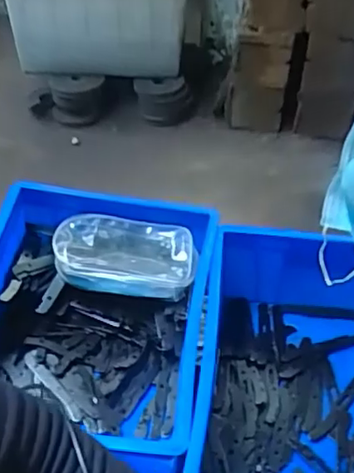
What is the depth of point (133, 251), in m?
0.791
